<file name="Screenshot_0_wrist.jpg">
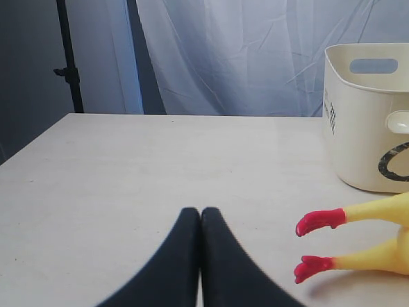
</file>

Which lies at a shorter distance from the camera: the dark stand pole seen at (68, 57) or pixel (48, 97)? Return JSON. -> {"answer": "dark stand pole seen at (68, 57)"}
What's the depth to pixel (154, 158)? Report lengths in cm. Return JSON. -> {"answer_cm": 57.0}
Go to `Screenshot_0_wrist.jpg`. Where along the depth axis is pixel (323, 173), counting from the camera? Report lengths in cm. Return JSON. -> {"answer_cm": 50.7}
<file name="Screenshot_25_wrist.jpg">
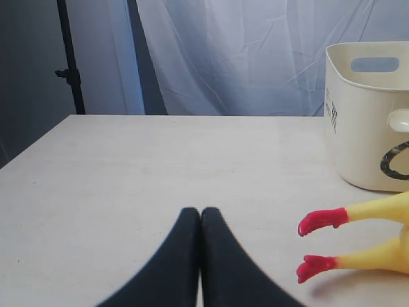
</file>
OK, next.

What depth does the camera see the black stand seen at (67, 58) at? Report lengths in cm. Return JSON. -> {"answer_cm": 79.6}
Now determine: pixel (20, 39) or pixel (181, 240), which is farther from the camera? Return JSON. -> {"answer": "pixel (20, 39)"}
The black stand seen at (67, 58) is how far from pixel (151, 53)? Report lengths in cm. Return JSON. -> {"answer_cm": 23.6}
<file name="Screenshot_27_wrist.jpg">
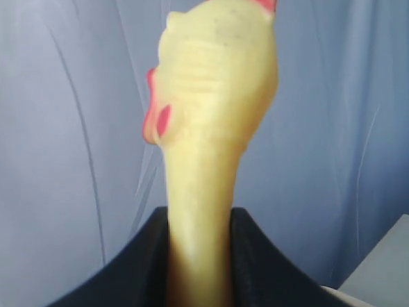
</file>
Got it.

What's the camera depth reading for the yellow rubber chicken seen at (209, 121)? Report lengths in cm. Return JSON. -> {"answer_cm": 10.3}
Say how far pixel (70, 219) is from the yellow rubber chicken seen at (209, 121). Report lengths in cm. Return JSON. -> {"answer_cm": 41.0}
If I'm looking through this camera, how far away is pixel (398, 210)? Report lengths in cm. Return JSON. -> {"answer_cm": 116.0}
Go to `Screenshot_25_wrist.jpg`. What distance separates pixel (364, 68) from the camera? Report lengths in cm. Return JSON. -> {"answer_cm": 65.3}
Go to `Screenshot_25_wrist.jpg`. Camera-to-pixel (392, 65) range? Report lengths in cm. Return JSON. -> {"answer_cm": 64.0}
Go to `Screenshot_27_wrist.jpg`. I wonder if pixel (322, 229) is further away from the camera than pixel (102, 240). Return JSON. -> {"answer": true}
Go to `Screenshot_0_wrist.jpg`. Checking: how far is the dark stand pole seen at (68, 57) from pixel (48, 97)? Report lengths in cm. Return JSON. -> {"answer_cm": 48.1}
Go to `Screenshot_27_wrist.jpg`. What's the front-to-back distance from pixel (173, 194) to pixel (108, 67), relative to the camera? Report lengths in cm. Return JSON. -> {"answer_cm": 34.7}
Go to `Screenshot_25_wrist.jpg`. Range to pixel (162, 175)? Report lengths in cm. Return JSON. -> {"answer_cm": 52.5}
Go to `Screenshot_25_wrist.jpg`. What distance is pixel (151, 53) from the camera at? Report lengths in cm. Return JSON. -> {"answer_cm": 94.4}
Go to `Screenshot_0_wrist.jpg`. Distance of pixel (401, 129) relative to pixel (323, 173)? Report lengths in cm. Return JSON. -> {"answer_cm": 13.5}
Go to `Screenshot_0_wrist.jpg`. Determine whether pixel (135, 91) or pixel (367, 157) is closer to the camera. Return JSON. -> {"answer": "pixel (367, 157)"}
